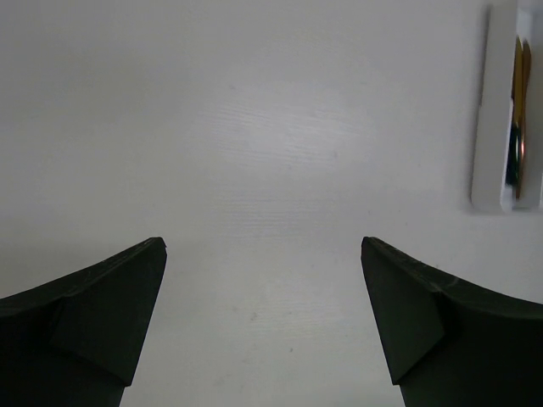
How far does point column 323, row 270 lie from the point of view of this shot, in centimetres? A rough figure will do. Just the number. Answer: 38
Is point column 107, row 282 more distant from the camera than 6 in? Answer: No.
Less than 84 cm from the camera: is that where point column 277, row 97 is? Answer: Yes.
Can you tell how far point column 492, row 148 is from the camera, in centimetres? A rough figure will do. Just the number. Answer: 41
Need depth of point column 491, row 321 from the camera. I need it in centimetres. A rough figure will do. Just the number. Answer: 6
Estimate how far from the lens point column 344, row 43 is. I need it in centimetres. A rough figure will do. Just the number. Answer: 36
